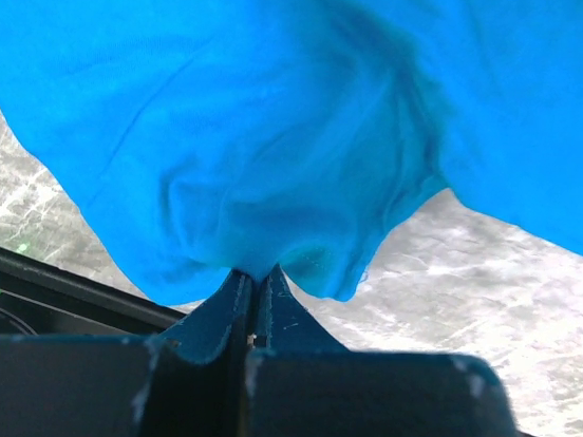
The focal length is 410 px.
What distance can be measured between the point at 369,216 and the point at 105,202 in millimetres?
107

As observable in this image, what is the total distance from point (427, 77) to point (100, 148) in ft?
0.39

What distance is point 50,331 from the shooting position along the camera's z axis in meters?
0.21

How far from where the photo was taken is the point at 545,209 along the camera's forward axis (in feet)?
0.55

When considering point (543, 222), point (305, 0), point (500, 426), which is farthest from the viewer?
point (543, 222)

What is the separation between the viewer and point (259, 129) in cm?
14.5

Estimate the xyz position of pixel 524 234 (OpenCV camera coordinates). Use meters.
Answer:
(0.102, 0.007, 0.183)

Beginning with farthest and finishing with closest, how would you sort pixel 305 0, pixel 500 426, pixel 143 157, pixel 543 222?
pixel 543 222 → pixel 143 157 → pixel 305 0 → pixel 500 426

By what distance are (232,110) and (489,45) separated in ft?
0.28

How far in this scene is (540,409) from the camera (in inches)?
11.10

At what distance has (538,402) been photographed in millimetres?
277

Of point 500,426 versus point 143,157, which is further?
point 143,157

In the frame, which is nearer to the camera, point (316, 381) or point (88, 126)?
point (316, 381)

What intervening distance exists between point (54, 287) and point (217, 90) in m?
0.14

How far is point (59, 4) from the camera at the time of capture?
0.12m

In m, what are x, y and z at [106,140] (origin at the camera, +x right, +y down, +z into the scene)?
(-0.068, -0.028, 0.148)

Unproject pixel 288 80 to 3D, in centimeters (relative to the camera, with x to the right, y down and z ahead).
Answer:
(-0.1, -4.5, 13.6)

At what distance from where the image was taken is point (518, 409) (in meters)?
0.28

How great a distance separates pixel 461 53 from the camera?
0.442 feet

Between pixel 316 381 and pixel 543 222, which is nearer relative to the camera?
pixel 316 381

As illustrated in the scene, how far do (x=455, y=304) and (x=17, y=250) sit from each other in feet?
0.71

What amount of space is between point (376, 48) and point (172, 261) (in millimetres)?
111

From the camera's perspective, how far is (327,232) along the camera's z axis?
0.16m
